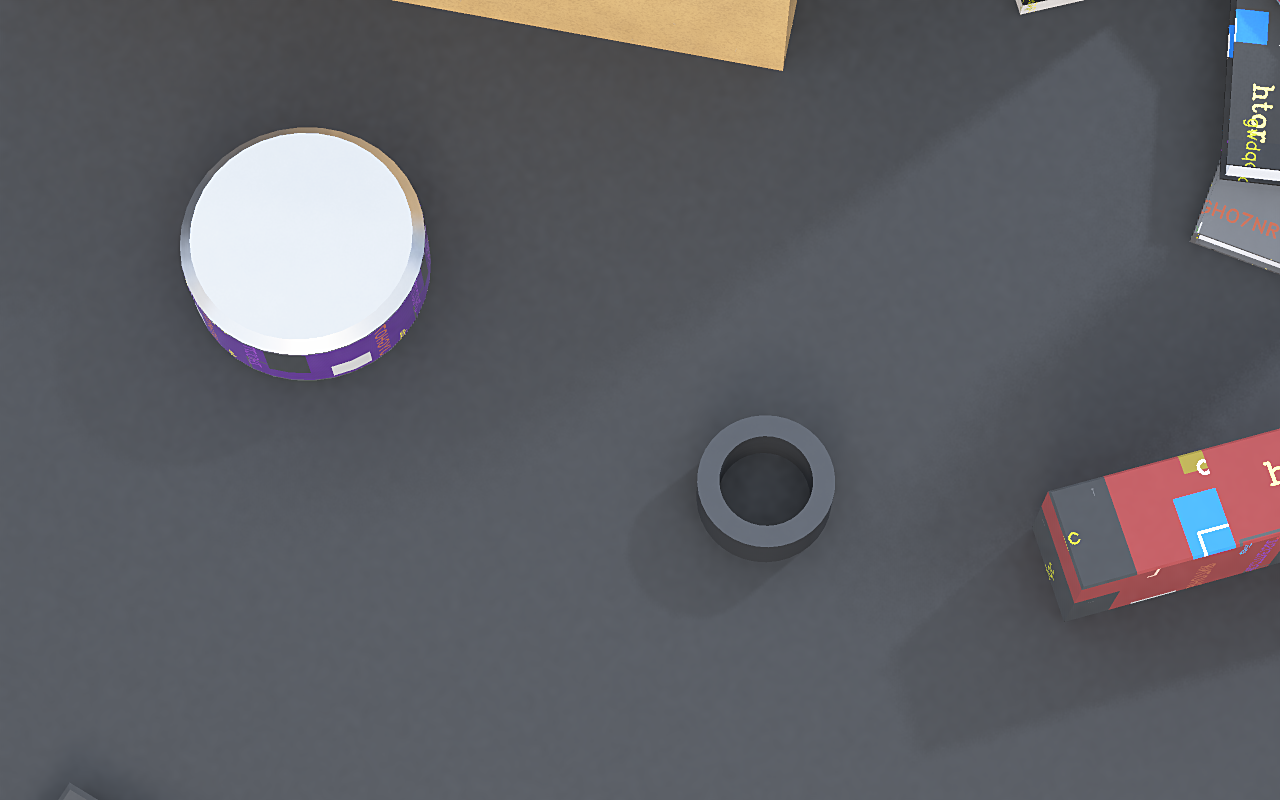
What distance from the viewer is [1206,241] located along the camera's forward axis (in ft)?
3.301

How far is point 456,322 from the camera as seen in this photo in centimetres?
99.8

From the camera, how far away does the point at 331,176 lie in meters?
0.979

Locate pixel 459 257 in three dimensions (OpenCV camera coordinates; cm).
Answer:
(-6.5, -5.1, 100.6)

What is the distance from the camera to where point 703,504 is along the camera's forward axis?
95.7 cm

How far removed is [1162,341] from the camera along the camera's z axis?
3.265ft

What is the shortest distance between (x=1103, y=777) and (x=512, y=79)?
0.328 metres

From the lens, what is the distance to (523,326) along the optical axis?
3.274 ft

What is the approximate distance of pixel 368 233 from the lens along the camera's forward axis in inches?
38.26

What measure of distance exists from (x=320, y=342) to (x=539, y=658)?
5.16 inches

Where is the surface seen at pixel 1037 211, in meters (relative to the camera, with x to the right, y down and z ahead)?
(0.143, -0.068, 1.011)

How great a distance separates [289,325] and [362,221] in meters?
0.045

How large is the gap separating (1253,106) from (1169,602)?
18.0 cm

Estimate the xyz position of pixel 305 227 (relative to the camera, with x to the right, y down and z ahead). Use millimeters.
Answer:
(-116, -60, 973)

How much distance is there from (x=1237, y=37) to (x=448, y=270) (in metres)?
0.294

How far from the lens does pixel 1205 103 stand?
3.362 feet

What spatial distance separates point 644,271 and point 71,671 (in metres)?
0.244

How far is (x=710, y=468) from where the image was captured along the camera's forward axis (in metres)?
0.961
